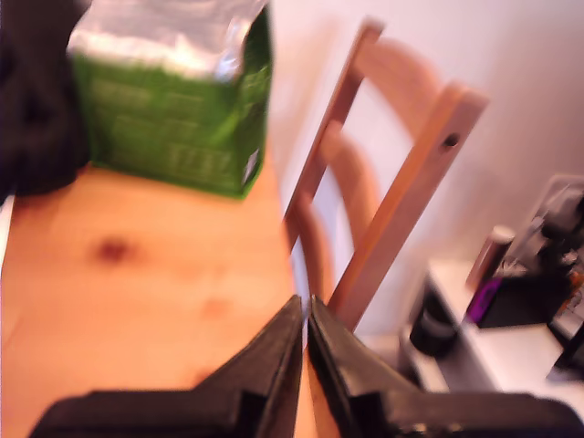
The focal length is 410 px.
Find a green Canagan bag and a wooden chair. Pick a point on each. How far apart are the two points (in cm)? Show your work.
Green Canagan bag: at (174, 100), depth ≈ 40.4 cm
Wooden chair: at (416, 185), depth ≈ 37.6 cm
Difference across the image ≈ 24.3 cm
Depth difference = 40.4 - 37.6 = 2.8 cm
Total distance = sqrt(difference across the image^2 + depth difference^2) = sqrt(24.3^2 + 2.8^2) = 24.5 cm
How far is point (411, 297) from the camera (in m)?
1.098
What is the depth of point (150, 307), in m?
0.316
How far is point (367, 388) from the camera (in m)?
0.078
